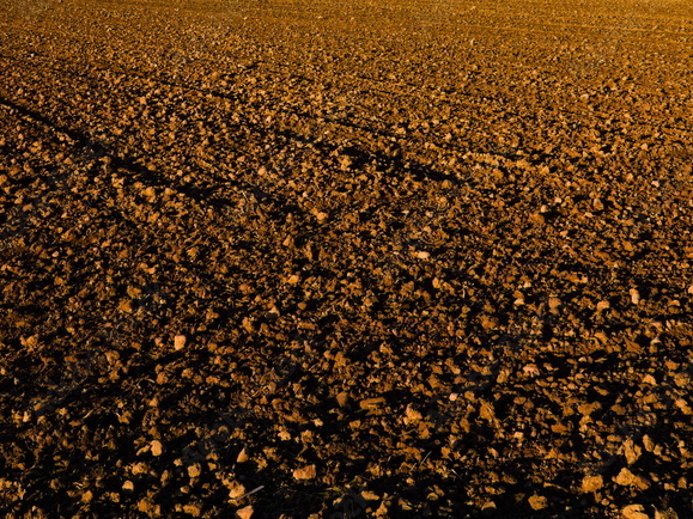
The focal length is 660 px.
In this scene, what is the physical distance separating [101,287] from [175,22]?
13.0 metres

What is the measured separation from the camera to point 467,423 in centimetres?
357

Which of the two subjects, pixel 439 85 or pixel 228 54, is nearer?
pixel 439 85

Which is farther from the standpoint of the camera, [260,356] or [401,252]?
[401,252]

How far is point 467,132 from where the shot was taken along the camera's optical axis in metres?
7.53

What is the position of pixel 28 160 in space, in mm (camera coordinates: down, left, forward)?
(-1067, 3440, 7163)

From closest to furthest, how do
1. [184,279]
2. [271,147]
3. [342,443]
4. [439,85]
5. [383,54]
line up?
1. [342,443]
2. [184,279]
3. [271,147]
4. [439,85]
5. [383,54]

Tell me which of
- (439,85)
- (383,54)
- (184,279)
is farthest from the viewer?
(383,54)

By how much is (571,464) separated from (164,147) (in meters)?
5.69

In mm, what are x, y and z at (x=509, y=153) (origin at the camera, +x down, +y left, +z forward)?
(-1114, -1714, 6857)

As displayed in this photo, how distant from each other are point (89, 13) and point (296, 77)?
34.6ft

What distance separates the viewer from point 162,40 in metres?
13.7

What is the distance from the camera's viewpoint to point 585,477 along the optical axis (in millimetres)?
3210

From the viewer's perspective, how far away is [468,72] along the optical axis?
1021 centimetres

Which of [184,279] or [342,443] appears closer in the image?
[342,443]

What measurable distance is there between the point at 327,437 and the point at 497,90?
6899 mm

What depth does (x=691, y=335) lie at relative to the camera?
408 centimetres

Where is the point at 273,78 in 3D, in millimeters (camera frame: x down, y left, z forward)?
(-2815, 1132, 10201)

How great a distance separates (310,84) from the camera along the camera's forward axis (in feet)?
32.0

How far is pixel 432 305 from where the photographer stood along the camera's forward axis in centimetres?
452

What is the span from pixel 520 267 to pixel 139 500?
3052 mm

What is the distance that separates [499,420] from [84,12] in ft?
59.8

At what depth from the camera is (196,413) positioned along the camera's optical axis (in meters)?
3.74
